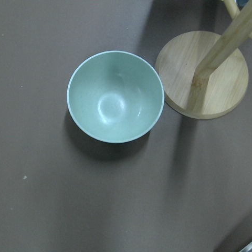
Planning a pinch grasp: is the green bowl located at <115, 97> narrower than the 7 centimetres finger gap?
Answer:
no
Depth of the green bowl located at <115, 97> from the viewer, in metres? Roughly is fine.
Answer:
Measured from the camera, the green bowl located at <115, 97> is 0.38 metres away.
